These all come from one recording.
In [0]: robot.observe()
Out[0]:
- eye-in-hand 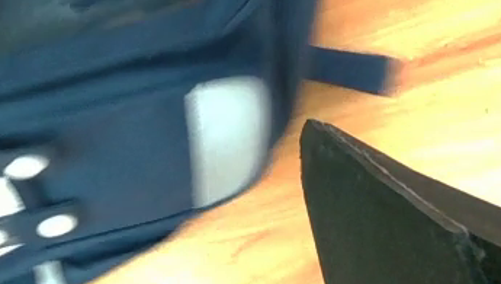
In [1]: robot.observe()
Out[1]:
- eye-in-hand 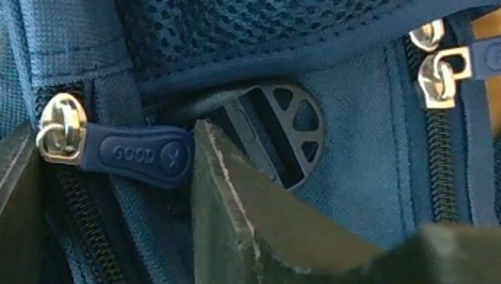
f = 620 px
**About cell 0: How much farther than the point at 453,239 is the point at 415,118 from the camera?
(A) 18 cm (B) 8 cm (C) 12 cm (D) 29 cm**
D

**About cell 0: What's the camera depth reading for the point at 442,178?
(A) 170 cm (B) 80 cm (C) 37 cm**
C

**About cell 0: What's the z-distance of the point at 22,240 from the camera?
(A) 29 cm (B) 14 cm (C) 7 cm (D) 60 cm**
A

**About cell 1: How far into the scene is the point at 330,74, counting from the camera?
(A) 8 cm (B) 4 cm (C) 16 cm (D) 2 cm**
C

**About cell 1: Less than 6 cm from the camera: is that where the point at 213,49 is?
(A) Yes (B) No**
B

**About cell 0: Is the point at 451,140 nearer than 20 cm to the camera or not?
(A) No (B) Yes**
A

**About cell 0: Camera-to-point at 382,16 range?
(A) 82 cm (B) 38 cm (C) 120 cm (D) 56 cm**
B

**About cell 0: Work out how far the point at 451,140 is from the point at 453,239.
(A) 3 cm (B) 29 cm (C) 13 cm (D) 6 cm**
B

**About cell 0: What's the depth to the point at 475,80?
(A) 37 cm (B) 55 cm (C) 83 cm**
A

